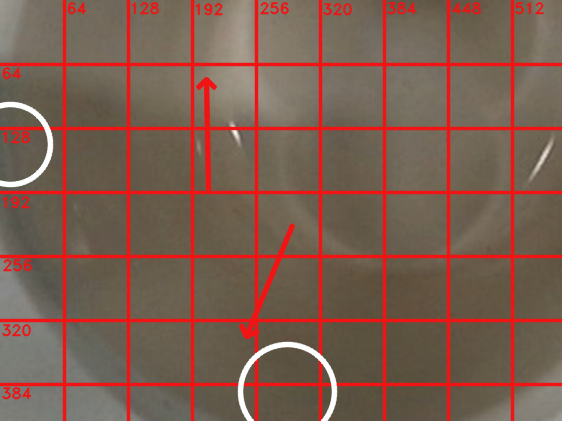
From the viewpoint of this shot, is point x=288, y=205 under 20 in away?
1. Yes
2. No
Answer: 1
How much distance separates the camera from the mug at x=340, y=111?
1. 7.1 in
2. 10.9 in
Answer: 1
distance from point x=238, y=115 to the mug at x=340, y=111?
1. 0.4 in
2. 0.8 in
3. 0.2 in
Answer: 2
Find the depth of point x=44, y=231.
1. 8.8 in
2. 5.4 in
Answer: 2
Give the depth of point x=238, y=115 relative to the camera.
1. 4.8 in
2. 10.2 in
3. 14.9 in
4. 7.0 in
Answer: 4
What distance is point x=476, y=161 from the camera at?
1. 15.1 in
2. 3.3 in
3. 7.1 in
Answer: 3
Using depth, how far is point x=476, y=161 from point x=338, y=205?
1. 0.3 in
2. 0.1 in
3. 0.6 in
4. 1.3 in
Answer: 4
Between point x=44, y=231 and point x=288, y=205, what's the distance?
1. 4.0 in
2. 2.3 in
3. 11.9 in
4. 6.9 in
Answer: 2
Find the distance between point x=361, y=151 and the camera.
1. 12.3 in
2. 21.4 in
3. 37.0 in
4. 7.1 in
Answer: 4
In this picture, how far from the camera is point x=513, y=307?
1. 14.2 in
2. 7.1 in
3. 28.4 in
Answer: 2
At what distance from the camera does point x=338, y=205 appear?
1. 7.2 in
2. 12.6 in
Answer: 1
